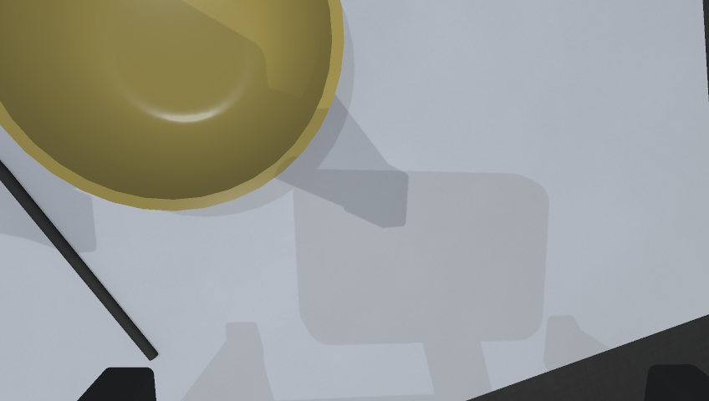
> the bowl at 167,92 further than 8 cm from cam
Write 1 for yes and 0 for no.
1
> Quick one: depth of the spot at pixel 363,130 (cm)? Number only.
15.2
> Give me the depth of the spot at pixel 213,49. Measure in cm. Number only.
13.5
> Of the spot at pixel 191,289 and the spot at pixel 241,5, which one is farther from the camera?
spot at pixel 191,289
